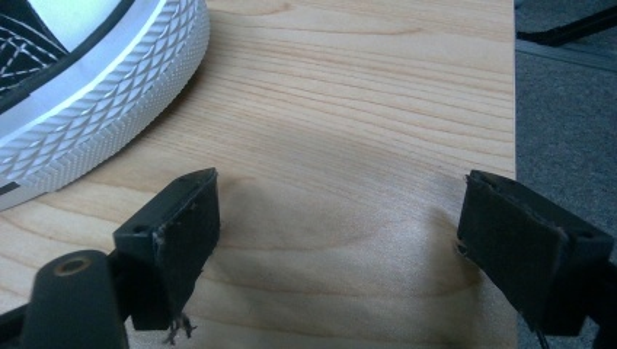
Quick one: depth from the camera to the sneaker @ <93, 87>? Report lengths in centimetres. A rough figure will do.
About 9 centimetres.
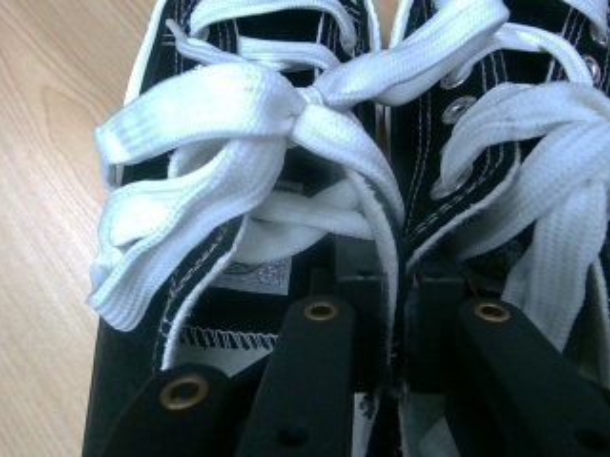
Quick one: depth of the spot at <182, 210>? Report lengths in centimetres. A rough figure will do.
About 9 centimetres.
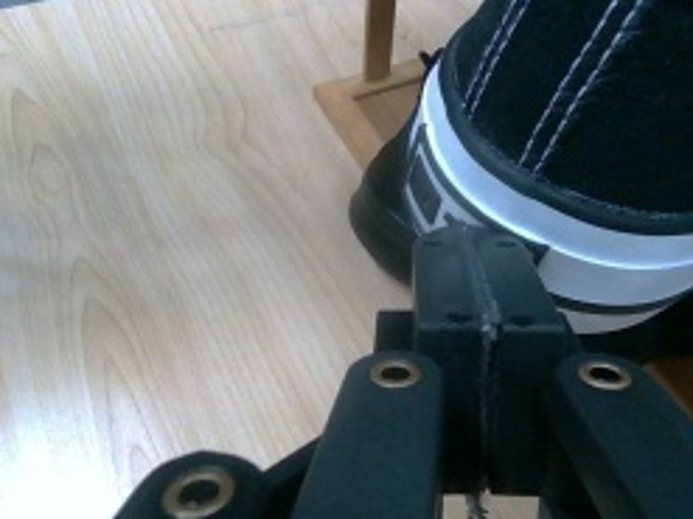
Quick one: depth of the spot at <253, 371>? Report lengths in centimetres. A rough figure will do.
About 32 centimetres.
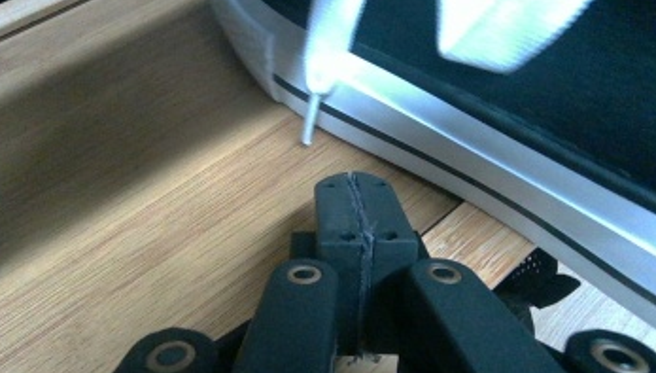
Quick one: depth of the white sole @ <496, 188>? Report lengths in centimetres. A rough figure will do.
About 10 centimetres.
